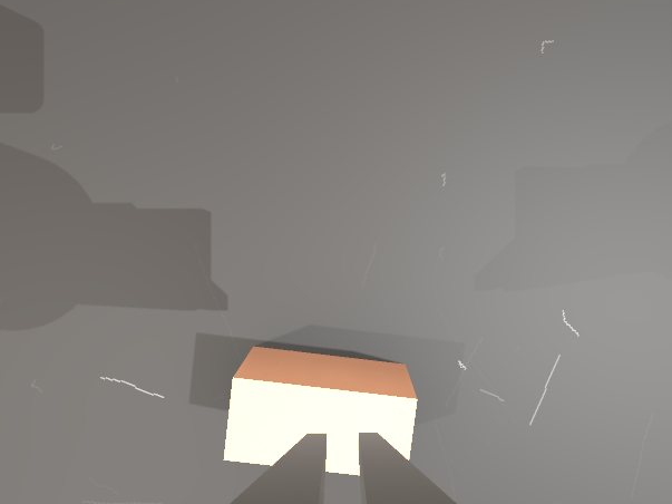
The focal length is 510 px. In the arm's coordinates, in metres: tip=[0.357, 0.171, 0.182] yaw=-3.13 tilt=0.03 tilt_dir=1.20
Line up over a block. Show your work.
Block: at (317, 403)
Going straight down, the gripper lands at: (345, 339)
Offset right in the image ≈ -0.009 m
Offset up in the image ≈ -0.012 m
Image right, in the arm's axes = (cos(yaw), sin(yaw)) = (cos(-3.13), sin(-3.13)) = (-1.000, -0.012)
Image up, in the arm's axes = (-sin(yaw), cos(yaw)) = (0.012, -1.000)
Move = offset right × image right + offset up × image up = -0.009 × (-1.000, -0.012) + (-0.012) × (0.012, -1.000) = (0.009, 0.012) m
Target = tip + move = (0.357, 0.171) + (0.009, 0.012) = (0.366, 0.183) m
Length of the move = √(0.009² + 0.012²) = 0.015 m
Lined up to begin with (within 0.02 m)? 0.015 < 0.02, so yes
